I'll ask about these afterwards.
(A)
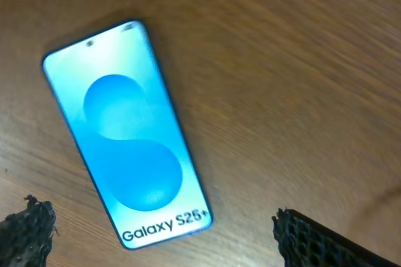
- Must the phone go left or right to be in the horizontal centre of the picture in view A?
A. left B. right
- B
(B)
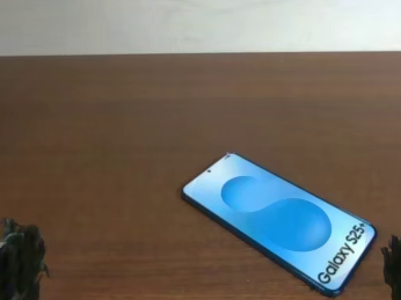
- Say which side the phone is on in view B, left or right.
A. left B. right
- B
